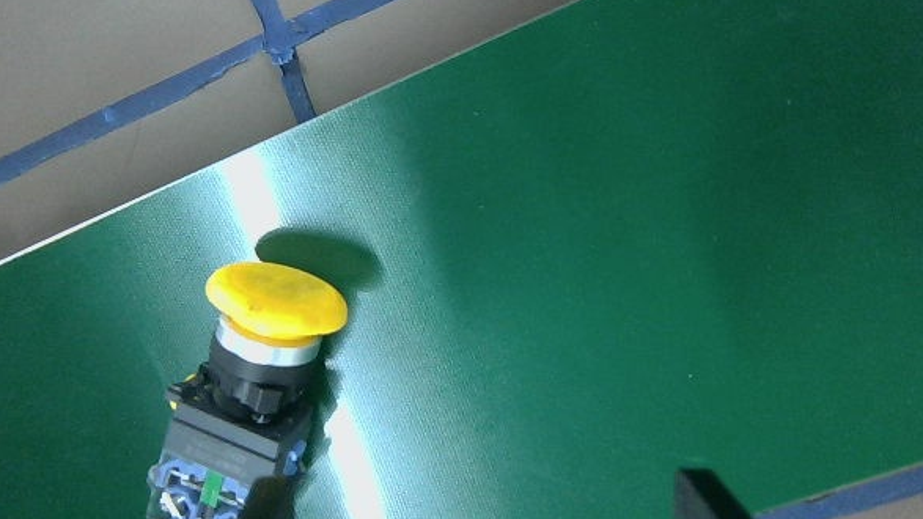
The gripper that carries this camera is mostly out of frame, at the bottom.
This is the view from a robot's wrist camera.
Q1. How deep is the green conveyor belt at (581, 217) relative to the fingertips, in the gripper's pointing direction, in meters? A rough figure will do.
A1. Approximately 0.05 m.

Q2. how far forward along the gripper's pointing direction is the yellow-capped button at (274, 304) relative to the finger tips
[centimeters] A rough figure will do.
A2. Approximately 5 cm.

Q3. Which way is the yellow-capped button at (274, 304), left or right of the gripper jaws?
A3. Left.

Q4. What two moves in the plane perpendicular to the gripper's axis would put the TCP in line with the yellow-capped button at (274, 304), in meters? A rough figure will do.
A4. Left by 0.05 m and up by 0.04 m.

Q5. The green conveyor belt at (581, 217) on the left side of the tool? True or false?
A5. False.

